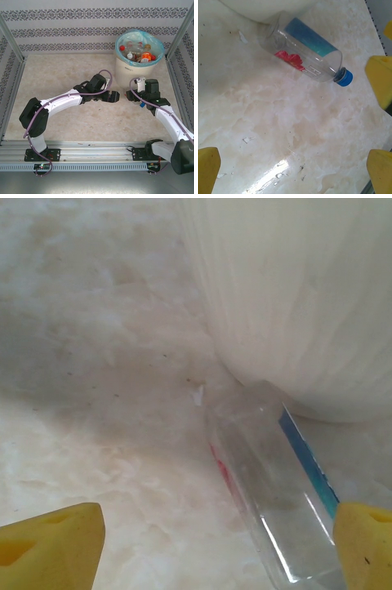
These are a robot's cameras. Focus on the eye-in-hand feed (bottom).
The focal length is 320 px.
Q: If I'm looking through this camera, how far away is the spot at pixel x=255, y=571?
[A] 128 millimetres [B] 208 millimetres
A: B
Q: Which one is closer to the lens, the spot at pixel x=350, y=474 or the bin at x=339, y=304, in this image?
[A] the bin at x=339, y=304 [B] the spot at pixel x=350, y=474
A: A
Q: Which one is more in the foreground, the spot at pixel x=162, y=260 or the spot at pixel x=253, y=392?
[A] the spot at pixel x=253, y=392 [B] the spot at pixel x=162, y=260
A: A
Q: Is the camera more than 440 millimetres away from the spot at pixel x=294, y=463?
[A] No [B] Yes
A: A
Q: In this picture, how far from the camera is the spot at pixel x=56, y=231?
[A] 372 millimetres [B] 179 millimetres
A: A
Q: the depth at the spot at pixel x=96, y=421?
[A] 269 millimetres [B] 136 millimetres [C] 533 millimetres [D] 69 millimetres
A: A
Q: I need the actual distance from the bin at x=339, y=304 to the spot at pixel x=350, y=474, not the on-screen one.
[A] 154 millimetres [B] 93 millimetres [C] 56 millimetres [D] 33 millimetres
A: A
